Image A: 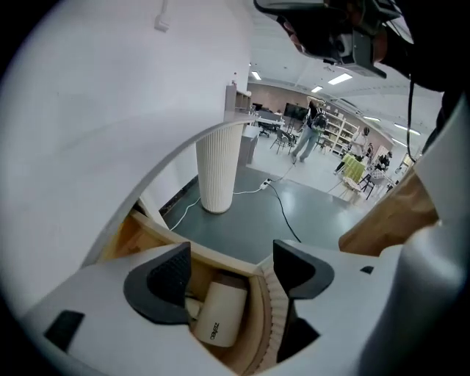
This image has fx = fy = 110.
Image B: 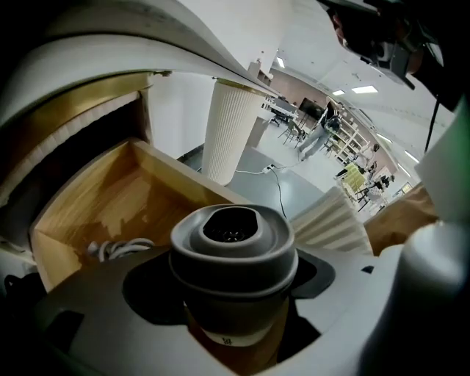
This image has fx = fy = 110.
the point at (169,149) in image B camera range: 68.5cm.
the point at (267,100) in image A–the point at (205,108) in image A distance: 547.8cm.
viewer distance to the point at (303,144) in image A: 245.4cm.
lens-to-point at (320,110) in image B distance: 362.8cm.
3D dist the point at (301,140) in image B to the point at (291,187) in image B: 313.2cm.
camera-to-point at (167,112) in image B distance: 47.4cm.
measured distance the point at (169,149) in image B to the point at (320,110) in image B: 619.4cm.
